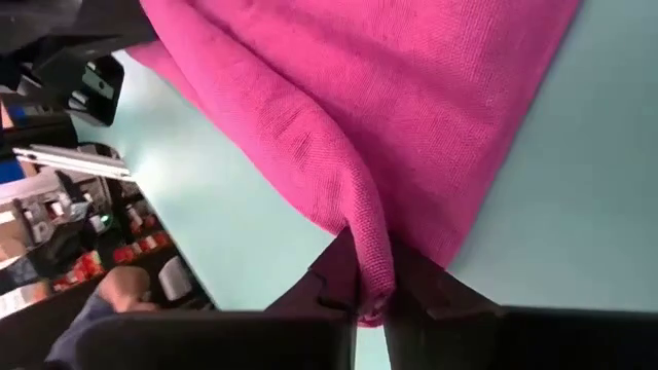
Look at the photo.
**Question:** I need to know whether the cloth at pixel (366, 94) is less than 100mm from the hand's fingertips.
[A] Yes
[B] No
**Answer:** A

